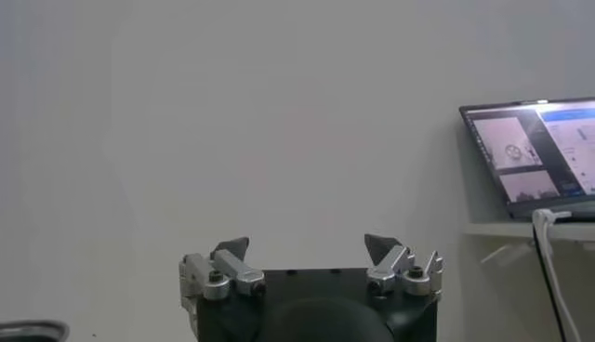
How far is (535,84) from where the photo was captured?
693 mm

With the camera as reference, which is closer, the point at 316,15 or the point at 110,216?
the point at 110,216

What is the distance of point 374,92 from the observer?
630mm

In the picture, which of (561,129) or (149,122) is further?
(561,129)

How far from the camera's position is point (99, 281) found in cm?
54.0

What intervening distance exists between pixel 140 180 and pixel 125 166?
39mm

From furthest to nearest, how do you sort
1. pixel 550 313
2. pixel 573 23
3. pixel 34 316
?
1. pixel 573 23
2. pixel 550 313
3. pixel 34 316

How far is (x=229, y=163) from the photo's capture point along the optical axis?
58.7 cm

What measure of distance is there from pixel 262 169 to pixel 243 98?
144 mm

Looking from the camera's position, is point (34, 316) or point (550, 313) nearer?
point (34, 316)

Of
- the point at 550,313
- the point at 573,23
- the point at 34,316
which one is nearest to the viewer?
the point at 34,316

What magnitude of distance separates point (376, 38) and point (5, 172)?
0.743 meters

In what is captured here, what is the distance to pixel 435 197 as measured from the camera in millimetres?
623

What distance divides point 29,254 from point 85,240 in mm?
91

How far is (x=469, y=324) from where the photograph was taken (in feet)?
1.972

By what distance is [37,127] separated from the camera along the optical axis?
21.54 inches

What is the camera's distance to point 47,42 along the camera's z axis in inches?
22.25

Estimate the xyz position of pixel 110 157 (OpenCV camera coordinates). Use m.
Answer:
(-0.350, -0.035, 0.562)

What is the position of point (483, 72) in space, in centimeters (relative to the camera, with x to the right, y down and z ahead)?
(41.0, -23.2, 67.4)

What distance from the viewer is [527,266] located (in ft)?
2.045

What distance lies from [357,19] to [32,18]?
62.6 cm

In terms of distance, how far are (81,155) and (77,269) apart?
0.670 feet

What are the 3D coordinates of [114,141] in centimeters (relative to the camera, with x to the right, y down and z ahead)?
(-34.3, -6.4, 56.5)
